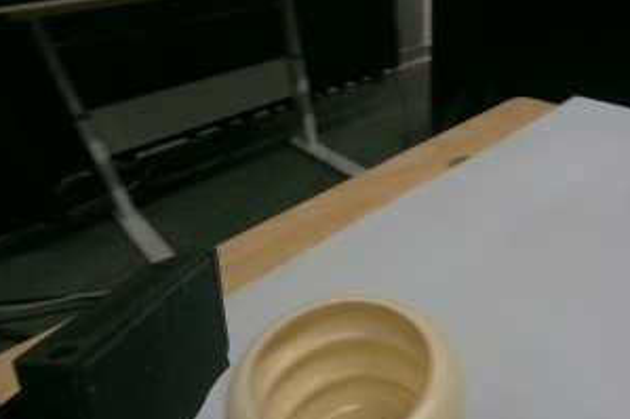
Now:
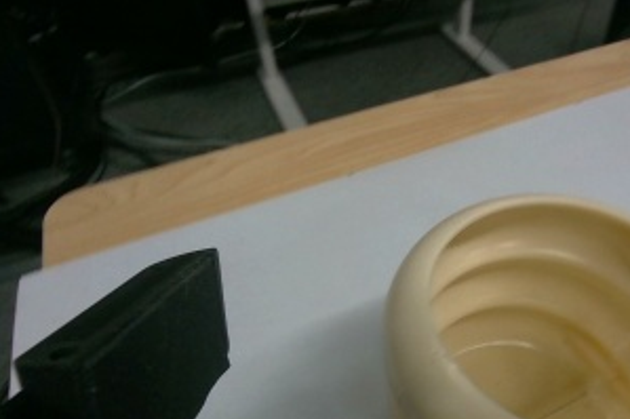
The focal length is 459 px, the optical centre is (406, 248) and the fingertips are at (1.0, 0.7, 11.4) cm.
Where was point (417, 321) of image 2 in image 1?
out of view
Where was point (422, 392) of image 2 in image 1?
out of view
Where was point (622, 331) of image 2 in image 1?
[417, 373]
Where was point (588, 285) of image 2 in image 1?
[382, 349]
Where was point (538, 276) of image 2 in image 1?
[348, 352]
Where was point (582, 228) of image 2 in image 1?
[362, 313]
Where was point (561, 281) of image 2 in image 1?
[365, 351]
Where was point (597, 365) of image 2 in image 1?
[411, 403]
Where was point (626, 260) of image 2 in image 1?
[396, 327]
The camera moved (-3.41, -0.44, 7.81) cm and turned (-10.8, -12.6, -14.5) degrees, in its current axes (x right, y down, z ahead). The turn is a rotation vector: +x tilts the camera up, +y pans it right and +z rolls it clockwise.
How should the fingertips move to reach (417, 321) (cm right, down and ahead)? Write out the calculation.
Match in image 1: out of view, so can't triangulate
Depth ≈ 13.1 cm
Right of the camera = (x - centre x) × depth / focal length = (417 - 406) × 13.1 / 459 = 0.3 cm
Down from the camera = (y - centre y) × depth / focal length = (321 - 248) × 13.1 / 459 = 2.1 cm
From the fingertips = (right, down, depth) - fingertips = (0.3, 2.1, 13.1) - (1.0, 0.7, 11.4) = (-0.7, 1.4, 1.7) cm
Between the fingers? maybe
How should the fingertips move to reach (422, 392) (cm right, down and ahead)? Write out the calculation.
Match in image 1: out of view, so can't triangulate
Depth ≈ 12.0 cm
Right of the camera = (x - centre x) × depth / focal length = (422 - 406) × 12.0 / 459 = 0.4 cm
Down from the camera = (y - centre y) × depth / focal length = (392 - 248) × 12.0 / 459 = 3.8 cm
From the fingertips = (right, down, depth) - fingertips = (0.4, 3.8, 12.0) - (1.0, 0.7, 11.4) = (-0.6, 3.1, 0.6) cm
Between the fingers? no
